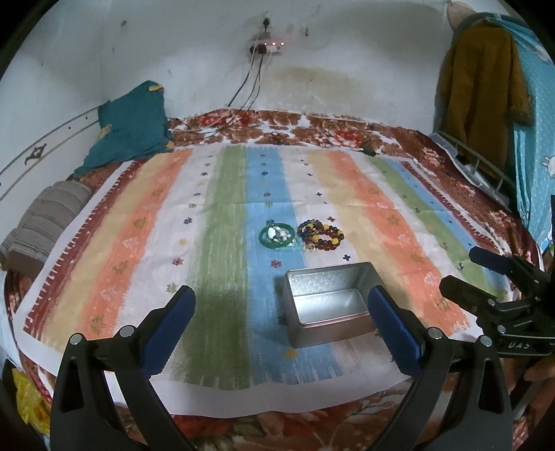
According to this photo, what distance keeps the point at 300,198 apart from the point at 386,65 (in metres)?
1.060

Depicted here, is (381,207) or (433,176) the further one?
(433,176)

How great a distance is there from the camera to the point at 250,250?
16.02 inches

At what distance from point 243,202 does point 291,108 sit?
2.540 ft

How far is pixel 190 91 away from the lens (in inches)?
34.59

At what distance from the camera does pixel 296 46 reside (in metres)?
0.783

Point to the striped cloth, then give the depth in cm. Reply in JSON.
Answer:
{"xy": [222, 215], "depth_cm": 47.5}

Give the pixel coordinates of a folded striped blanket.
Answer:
(45, 218)

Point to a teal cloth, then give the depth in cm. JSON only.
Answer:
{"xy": [131, 128], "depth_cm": 70.8}

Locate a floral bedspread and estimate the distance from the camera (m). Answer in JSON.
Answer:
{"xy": [312, 128], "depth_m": 0.967}

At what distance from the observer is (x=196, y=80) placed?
0.844m

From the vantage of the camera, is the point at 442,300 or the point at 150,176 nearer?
the point at 442,300

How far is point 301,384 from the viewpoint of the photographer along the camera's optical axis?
8.20 inches

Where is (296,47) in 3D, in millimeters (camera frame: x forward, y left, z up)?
(786, -75, 922)

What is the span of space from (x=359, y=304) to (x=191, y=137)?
91.4 centimetres

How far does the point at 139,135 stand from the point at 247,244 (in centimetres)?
75.6

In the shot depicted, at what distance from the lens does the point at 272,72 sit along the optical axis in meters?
0.874

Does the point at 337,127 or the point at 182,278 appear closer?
the point at 182,278

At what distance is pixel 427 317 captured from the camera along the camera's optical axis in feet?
1.004

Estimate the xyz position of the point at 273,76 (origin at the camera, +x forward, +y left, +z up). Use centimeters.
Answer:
(88.8, 4.0, 78.0)

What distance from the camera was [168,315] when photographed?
0.080 metres
